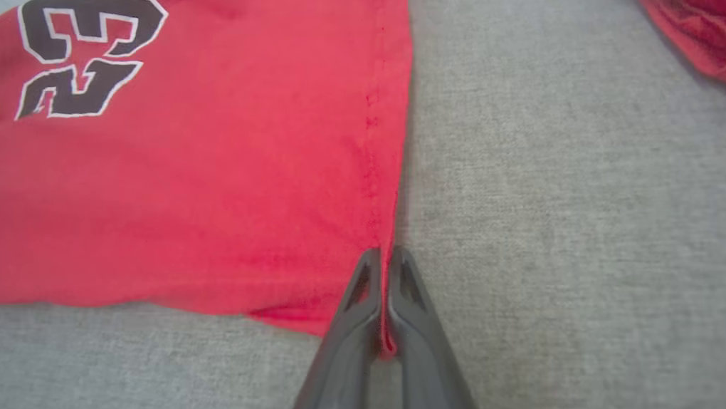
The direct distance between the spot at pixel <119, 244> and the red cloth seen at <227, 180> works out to 4.5cm.
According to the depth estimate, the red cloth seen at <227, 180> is 14.1cm from the camera.
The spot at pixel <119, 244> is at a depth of 13.5cm.
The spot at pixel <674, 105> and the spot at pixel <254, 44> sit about 18.1cm from each other.
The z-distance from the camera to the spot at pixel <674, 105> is 10.8cm.
